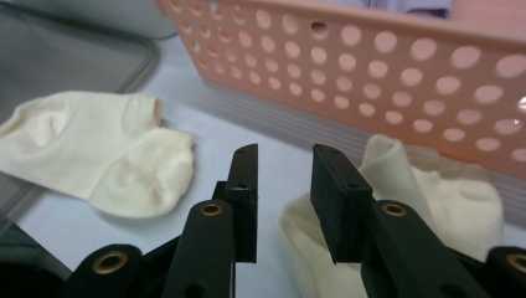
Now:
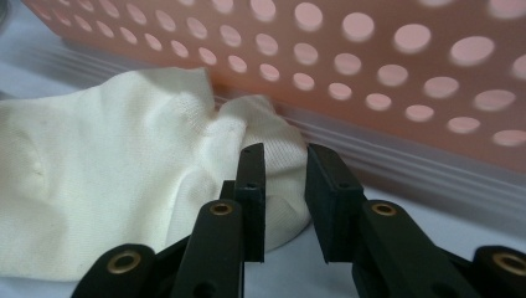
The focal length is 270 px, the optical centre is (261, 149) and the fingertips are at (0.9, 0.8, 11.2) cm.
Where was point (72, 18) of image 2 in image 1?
[228, 68]
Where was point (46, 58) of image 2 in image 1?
[196, 96]
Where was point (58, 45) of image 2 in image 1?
[202, 85]
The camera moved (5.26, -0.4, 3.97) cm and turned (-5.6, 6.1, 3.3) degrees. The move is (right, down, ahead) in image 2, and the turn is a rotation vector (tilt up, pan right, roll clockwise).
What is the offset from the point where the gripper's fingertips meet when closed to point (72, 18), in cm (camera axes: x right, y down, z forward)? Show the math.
In image 1: (228, 68)
Lens distortion: small
Corrected for the turn = (228, 68) rotated by (5.6, -6.1, -3.3) degrees = (191, 39)
Disparity in x = 191 - 72 = 119 px
Pixels from centre = 191 - 261 = -70 px
Depth = (focal length * move right - pixels from centre * move ahead) / disparity = (270 * 5.26 - (-70) * 3.97) / 119 = (1420.2 - (-277.9)) / 119 = 1698.1 / 119 = 14.3 cm
Right of the camera ≈ -10.1 cm
Down from the camera ≈ -7.1 cm
From the fingertips = (right, down, depth) - fingertips = (-10.1, -7.1, 14.3) - (0.9, 0.8, 11.2) = (-11.0, -7.9, 3.1) cm
Between the fingers? no
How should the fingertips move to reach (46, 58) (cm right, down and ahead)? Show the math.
In image 1: (196, 96)
Lens distortion: small
Corrected for the turn = (196, 96) rotated by (5.6, -6.1, -3.3) degrees = (159, 71)
Disparity in x = 159 - 46 = 113 px
Pixels from centre = 159 - 261 = -102 px
Depth = (focal length * move right - pixels from centre * move ahead) / disparity = (270 * 5.26 - (-102) * 3.97) / 113 = (1420.2 - (-404.94)) / 113 = 1825.14 / 113 = 16.2 cm
Right of the camera ≈ -13.1 cm
Down from the camera ≈ -5.5 cm
From the fingertips = (right, down, depth) - fingertips = (-13.1, -5.5, 16.2) - (0.9, 0.8, 11.2) = (-14.0, -6.3, 5.0) cm
Between the fingers? no
